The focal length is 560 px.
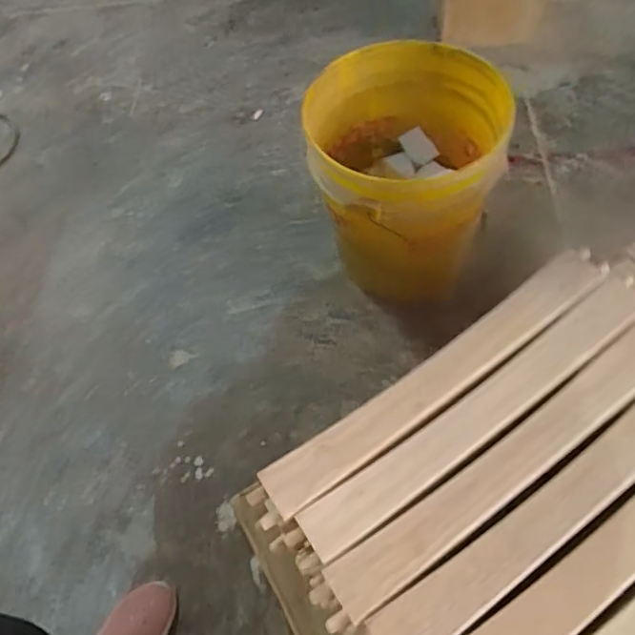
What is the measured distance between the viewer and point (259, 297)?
3.985 ft

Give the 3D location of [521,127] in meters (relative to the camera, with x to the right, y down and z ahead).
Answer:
(0.513, -0.480, 1.413)

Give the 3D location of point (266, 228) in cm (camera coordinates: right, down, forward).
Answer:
(-11.9, -20.9, 131.3)

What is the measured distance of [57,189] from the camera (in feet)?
4.76

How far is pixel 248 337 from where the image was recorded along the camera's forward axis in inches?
46.01

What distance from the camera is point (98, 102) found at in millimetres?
1538

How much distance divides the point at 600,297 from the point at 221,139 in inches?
46.21

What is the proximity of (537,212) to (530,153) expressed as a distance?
147mm

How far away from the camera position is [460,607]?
1.385 ft

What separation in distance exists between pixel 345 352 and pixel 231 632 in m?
0.53

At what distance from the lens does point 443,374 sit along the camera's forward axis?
52.2 centimetres

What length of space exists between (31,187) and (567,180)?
1393mm

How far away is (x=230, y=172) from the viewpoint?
1.43 meters

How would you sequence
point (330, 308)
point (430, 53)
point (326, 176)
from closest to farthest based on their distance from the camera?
point (326, 176), point (430, 53), point (330, 308)

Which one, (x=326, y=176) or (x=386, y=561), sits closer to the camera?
(x=386, y=561)

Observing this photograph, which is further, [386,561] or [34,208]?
[34,208]

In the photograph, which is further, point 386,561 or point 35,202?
point 35,202

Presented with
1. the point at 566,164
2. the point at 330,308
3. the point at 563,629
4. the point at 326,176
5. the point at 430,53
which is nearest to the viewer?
the point at 563,629

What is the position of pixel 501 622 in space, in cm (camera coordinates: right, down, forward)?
(13.7, 22.8, 41.9)

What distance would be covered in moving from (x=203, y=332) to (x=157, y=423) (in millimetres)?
207

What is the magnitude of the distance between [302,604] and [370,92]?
0.89 m

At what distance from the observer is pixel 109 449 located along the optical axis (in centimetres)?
106.0

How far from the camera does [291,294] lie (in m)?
1.22
